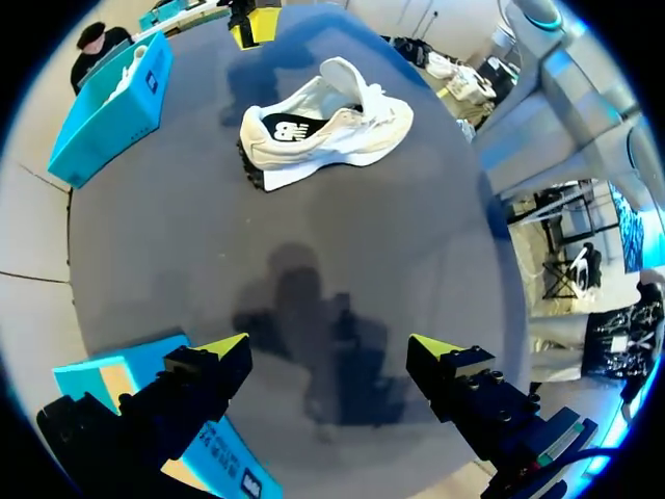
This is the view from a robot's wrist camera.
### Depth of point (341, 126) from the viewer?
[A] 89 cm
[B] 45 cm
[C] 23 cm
C

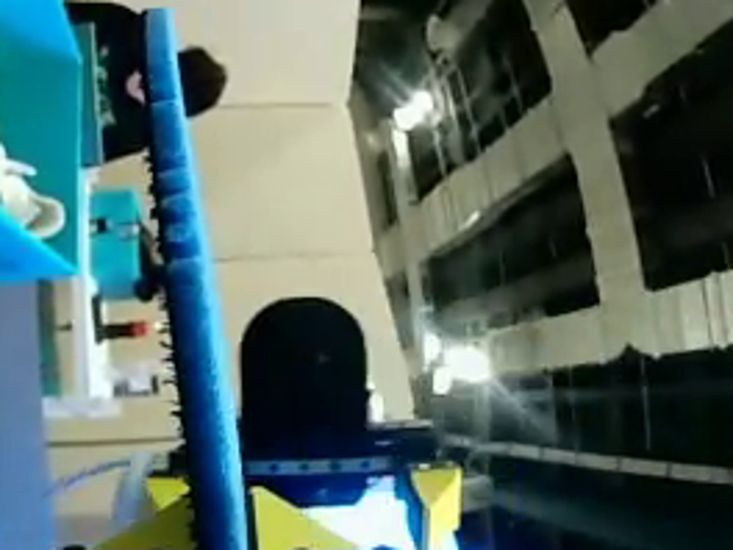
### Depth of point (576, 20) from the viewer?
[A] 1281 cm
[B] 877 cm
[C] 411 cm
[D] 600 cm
C

